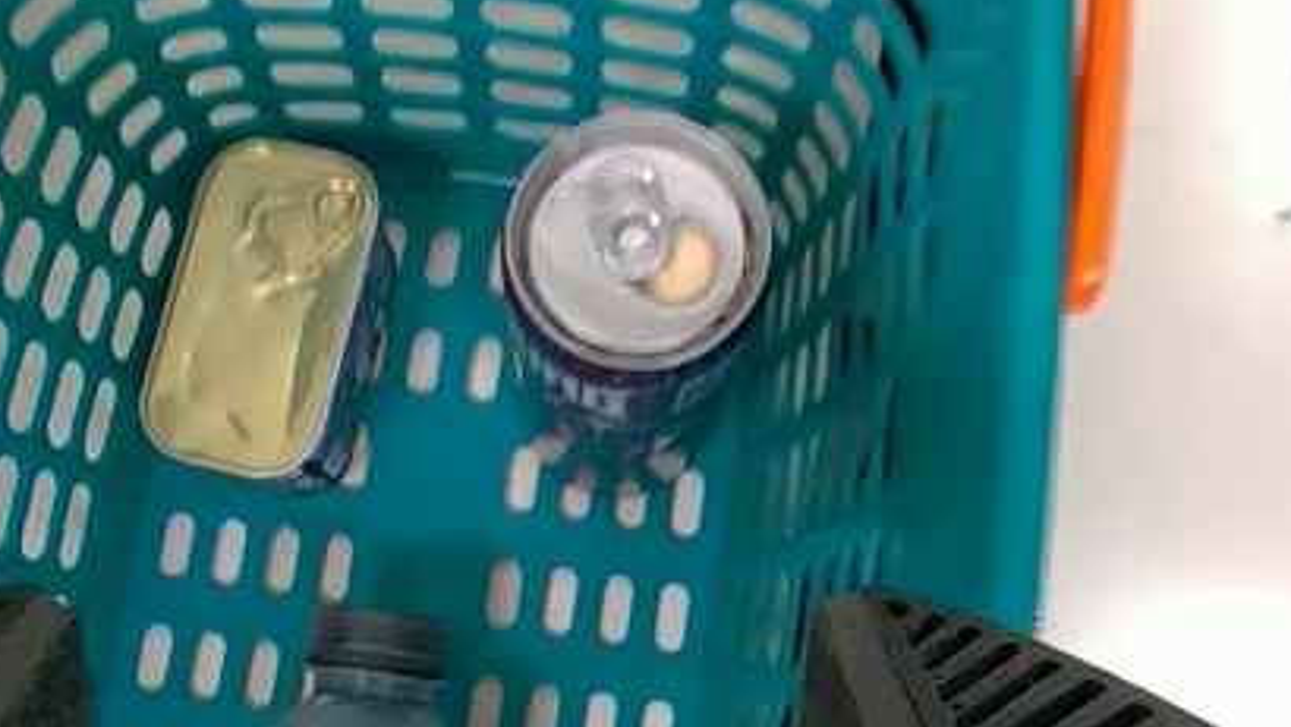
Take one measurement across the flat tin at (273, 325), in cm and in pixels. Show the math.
Actual size ≈ 10.5 cm
Endpoints: (231, 477), (322, 149)
Size in pixels = √((322 - 231)² + (477 - 149)²) = 340 px
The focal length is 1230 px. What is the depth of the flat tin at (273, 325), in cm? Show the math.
Depth = focal length · actual size / size in pixels = 1230 · 10.5 / 340 = 38.0 cm
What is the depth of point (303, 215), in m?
0.371
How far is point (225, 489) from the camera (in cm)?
40.7
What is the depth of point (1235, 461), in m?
0.254
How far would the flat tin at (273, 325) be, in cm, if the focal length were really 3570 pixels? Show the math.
Depth = focal length · actual size / size in pixels = 3570 · 10.5 / 340 = 110.2 cm
